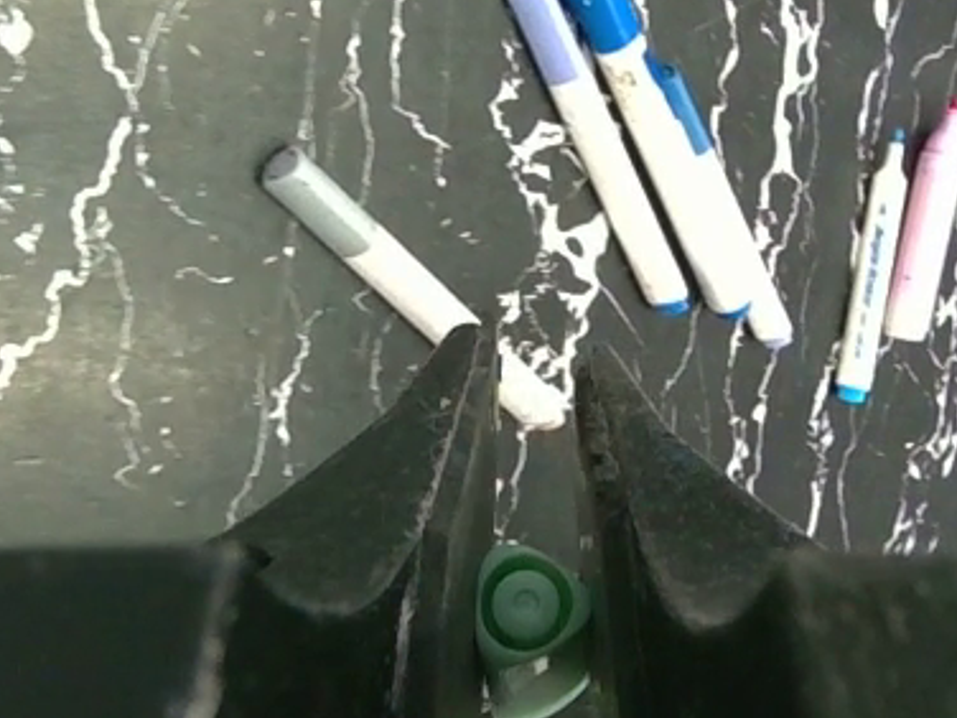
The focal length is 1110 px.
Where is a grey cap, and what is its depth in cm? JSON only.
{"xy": [304, 189], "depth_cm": 25.9}
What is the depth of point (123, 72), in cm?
23.4
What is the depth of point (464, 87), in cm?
29.6
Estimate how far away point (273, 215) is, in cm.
26.4
